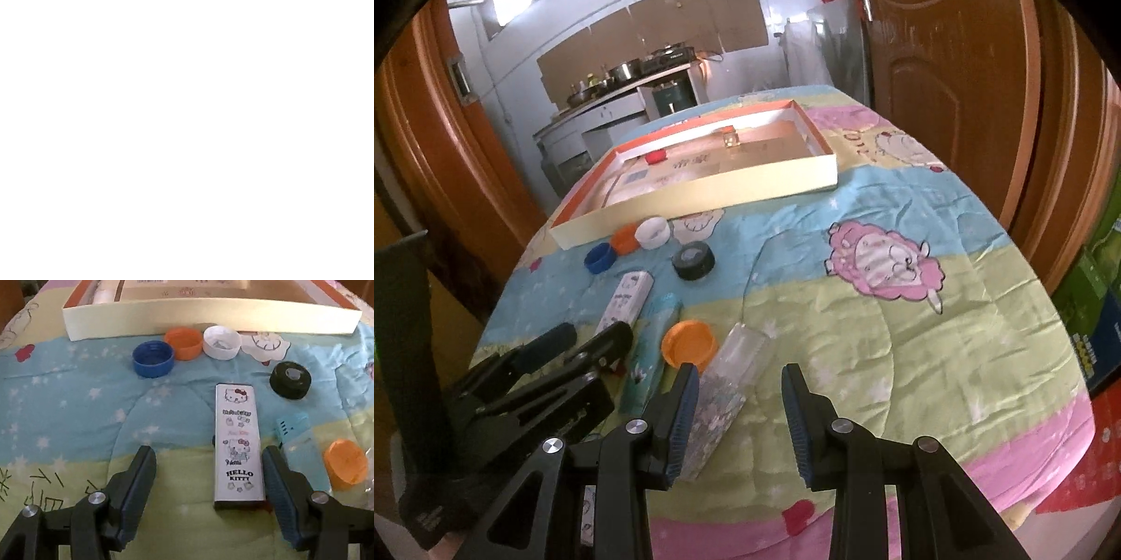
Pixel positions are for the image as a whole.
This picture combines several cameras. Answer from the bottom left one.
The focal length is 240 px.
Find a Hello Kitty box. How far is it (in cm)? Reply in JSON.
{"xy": [239, 444], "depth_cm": 12.3}
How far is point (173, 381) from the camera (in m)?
0.164
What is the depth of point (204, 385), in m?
0.164
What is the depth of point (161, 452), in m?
0.126
